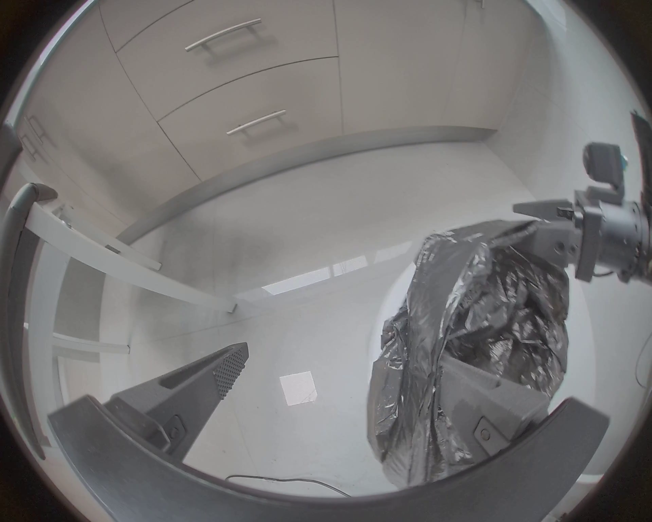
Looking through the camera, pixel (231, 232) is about 49 centimeters away.
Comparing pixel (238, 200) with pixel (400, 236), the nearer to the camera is pixel (400, 236).
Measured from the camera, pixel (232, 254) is 46 centimeters away.
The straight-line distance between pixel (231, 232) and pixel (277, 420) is 50 centimeters.
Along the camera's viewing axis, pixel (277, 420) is 29 centimeters out.
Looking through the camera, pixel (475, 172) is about 51 centimeters away.
